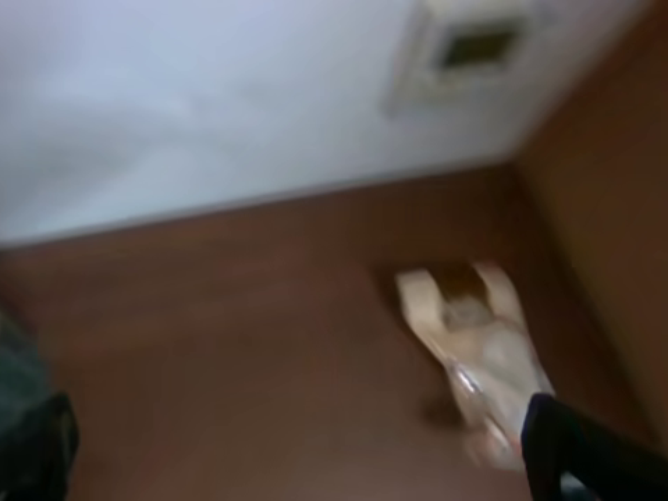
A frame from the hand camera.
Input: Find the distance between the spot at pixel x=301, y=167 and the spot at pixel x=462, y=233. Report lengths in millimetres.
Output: 224
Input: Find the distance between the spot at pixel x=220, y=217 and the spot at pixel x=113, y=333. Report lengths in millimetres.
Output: 179
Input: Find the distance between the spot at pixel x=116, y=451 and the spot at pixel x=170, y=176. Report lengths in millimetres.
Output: 282
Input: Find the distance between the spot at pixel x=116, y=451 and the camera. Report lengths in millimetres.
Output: 423
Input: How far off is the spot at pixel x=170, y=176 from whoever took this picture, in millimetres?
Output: 471
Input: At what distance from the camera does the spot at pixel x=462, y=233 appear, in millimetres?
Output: 592
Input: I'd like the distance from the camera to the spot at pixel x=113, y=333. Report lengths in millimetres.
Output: 467
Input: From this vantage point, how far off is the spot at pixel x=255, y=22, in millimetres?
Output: 336
